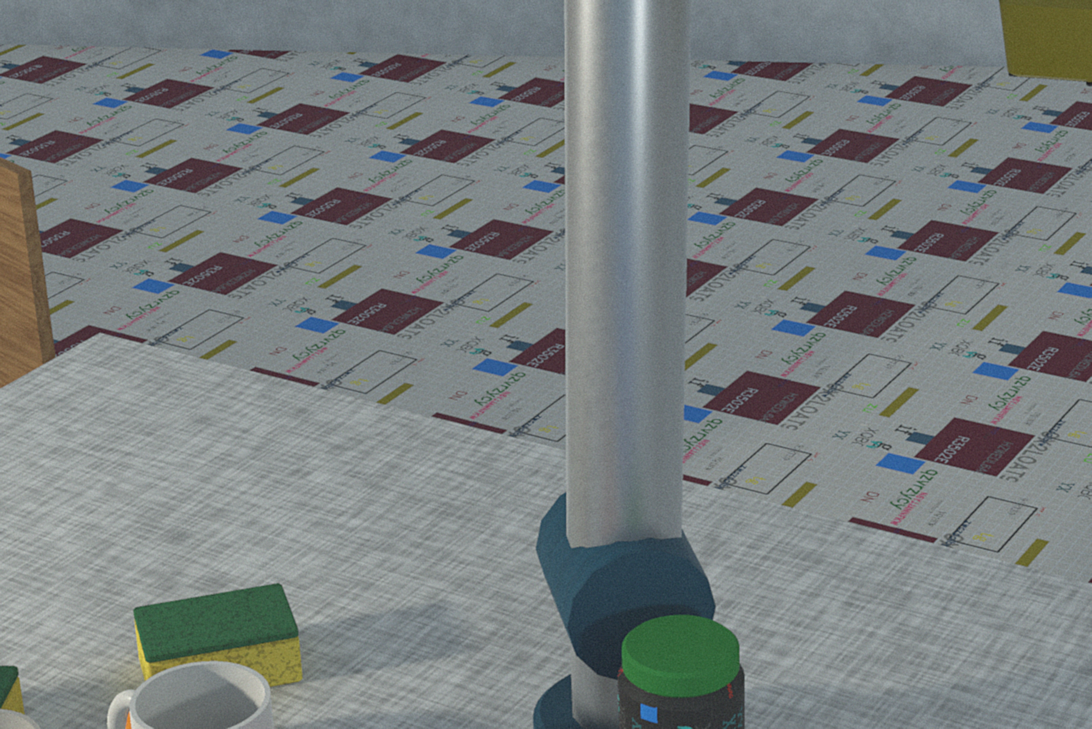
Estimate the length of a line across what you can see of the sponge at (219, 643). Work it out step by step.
True size ≈ 9.6 cm
Endpoints: (139, 657), (298, 630)
Size in pixels = √((298 − 139)² + (657 − 630)²) = 161 px
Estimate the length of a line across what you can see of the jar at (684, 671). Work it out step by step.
True size ≈ 6.5 cm
Endpoints: (618, 671), (743, 671)
Size in pixels = 743 − 618 = 125 px
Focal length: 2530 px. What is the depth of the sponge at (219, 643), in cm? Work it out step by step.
Depth = focal length × true size / size in pixels = 2530 × 9.6 / 161 = 150.9 cm
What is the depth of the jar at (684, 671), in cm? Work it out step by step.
Depth = focal length × true size / size in pixels = 2530 × 6.5 / 125 = 131.6 cm
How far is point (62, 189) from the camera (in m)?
4.13
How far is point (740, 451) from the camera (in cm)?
320.7
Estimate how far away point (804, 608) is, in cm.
161.0
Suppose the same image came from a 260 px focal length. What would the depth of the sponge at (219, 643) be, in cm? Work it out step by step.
Depth = focal length × true size / size in pixels = 260 × 9.6 / 161 = 15.5 cm
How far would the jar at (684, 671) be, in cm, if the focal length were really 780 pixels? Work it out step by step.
Depth = focal length × true size / size in pixels = 780 × 6.5 / 125 = 40.6 cm
